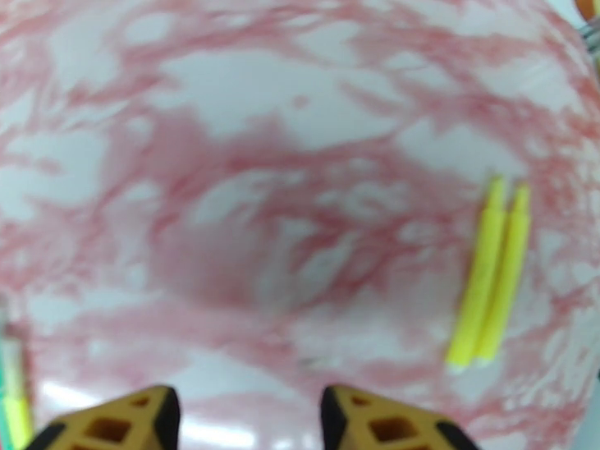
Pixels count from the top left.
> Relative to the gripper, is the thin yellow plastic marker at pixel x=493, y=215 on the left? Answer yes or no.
No.
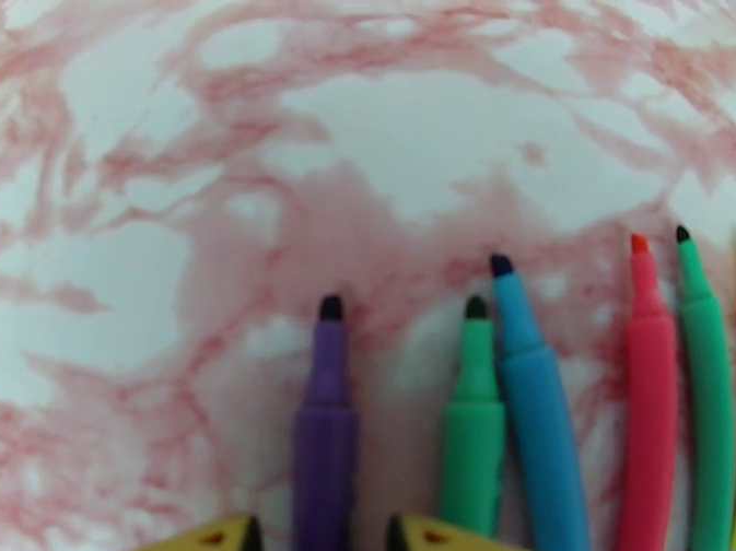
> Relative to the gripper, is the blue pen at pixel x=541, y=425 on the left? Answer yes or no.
No.
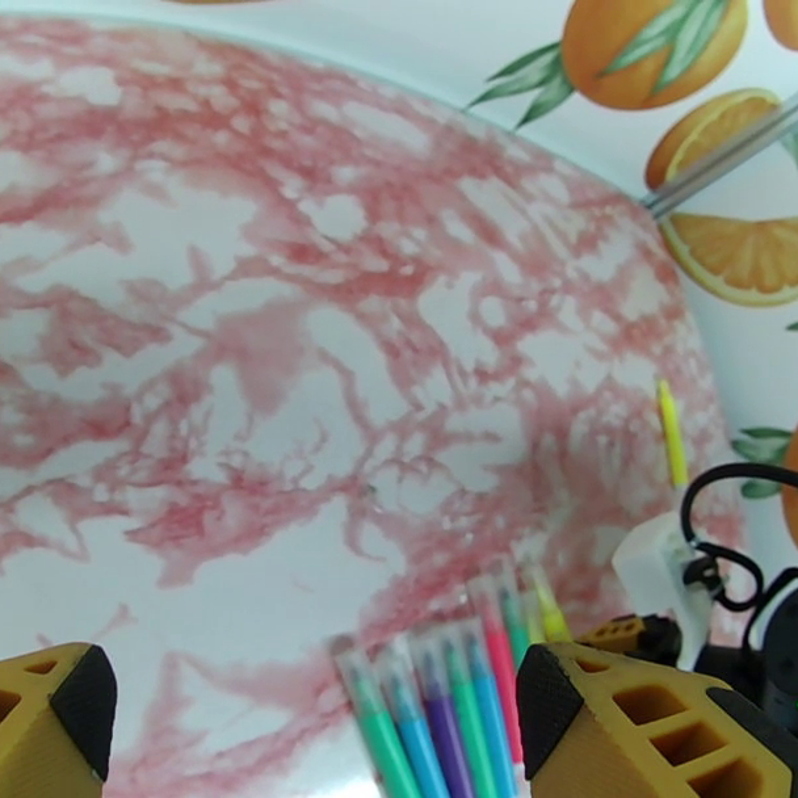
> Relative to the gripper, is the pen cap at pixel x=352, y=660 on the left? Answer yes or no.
No.
